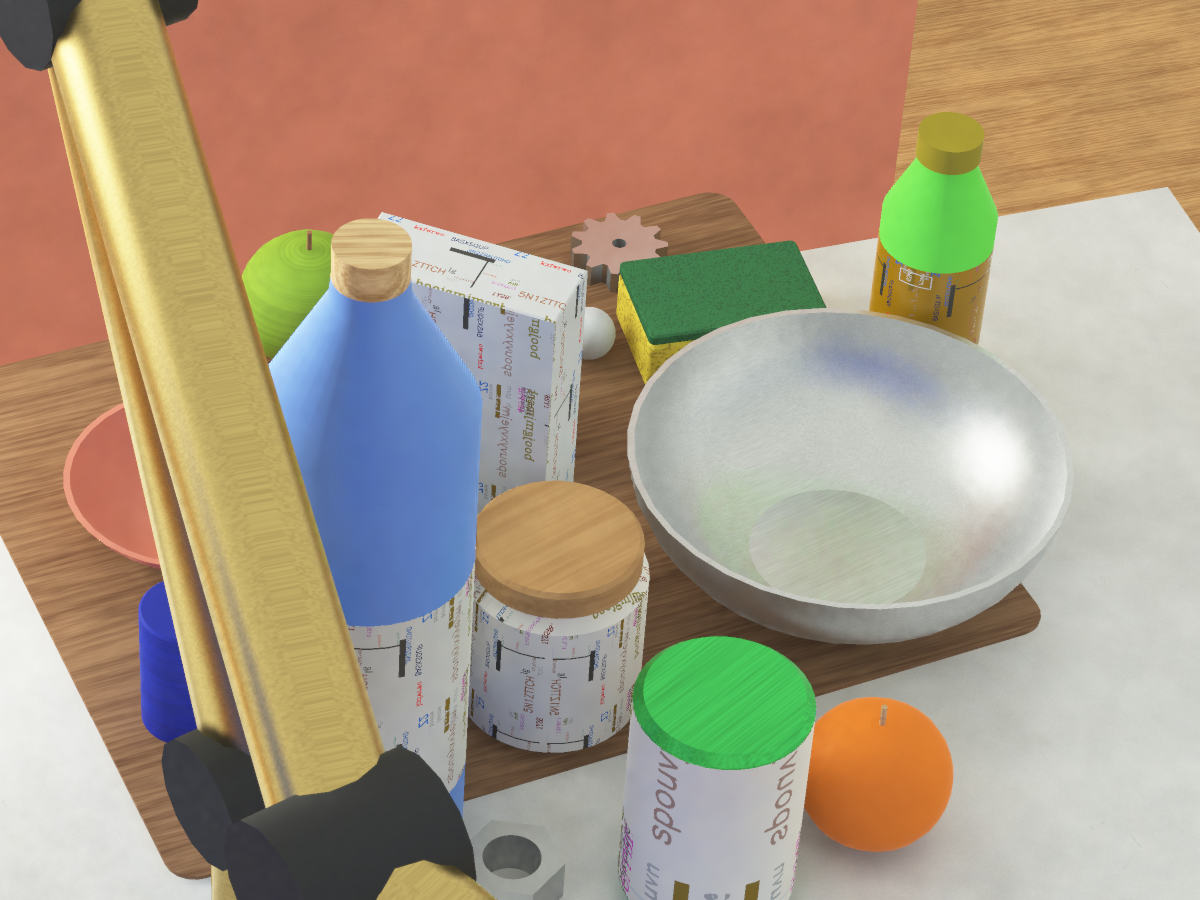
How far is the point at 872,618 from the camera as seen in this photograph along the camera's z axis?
173.1cm

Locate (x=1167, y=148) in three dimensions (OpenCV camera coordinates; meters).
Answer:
(0.441, -0.235, 3.145)

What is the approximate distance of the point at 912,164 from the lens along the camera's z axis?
72.82 inches

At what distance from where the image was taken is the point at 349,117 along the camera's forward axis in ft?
7.52

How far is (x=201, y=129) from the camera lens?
7.426 feet

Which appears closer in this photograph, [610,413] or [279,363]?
[279,363]

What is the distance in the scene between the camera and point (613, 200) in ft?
7.88

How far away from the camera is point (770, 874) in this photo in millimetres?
1650

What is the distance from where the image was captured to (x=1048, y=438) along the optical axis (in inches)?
71.93

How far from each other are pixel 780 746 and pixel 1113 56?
1.72 meters

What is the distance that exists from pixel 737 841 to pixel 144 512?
0.36 metres

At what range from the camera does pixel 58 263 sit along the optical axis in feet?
7.52

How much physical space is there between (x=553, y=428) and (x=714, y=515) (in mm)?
148

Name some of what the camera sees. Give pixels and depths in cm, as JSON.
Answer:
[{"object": "bowl", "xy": [848, 473], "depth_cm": 187.5}, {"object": "gear", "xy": [613, 247], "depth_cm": 198.0}]

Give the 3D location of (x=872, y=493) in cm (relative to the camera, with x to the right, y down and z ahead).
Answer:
(12.6, 2.0, 186.8)

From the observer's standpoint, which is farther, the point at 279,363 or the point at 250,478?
the point at 279,363

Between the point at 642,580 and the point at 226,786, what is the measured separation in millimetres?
270

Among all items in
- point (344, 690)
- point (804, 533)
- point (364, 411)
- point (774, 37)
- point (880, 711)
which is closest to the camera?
point (344, 690)
